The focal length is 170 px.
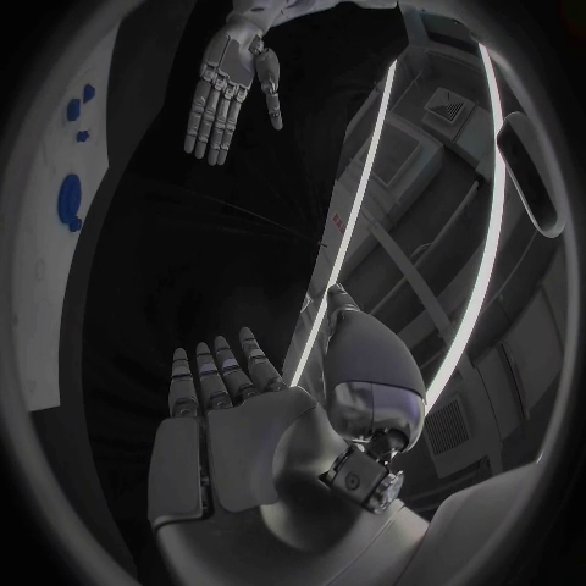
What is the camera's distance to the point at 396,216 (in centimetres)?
186.3

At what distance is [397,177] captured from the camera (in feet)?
5.903

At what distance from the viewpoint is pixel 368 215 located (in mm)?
2142
